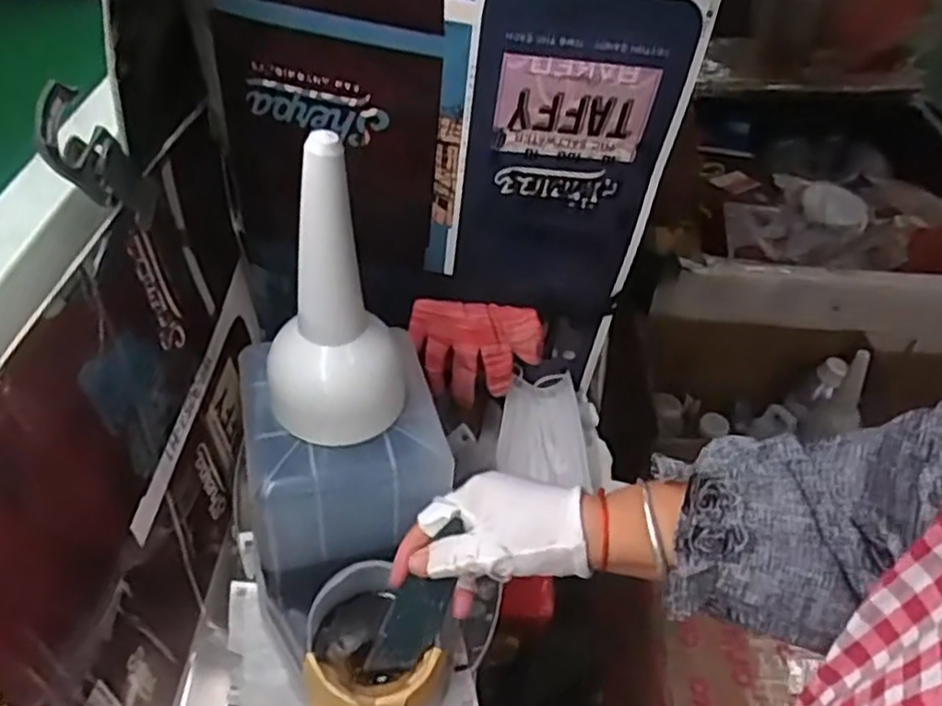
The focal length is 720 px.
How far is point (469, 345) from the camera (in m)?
0.637
